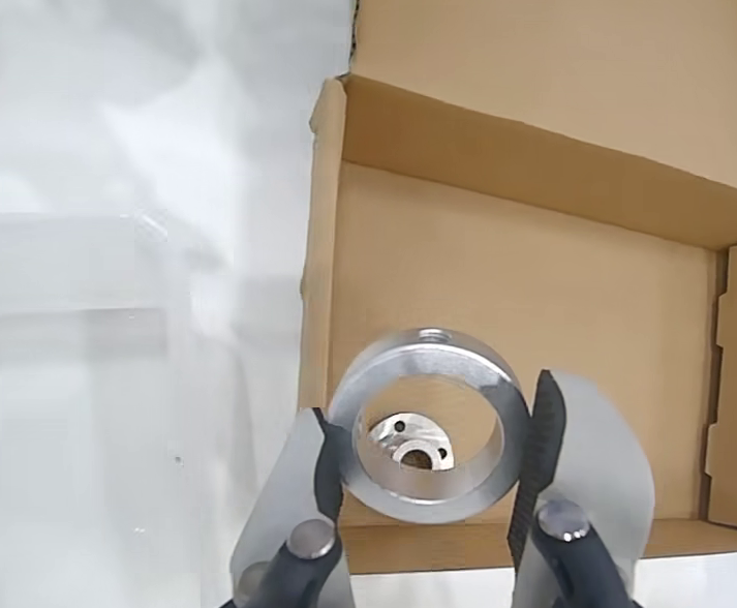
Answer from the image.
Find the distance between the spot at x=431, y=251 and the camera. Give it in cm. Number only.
30.4

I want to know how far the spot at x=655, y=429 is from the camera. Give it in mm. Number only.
314

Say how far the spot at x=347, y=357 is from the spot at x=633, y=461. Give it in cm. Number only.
20.9

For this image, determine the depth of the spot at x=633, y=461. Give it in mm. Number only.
83

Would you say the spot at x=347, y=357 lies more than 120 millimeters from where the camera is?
yep

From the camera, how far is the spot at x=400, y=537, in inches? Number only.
10.0

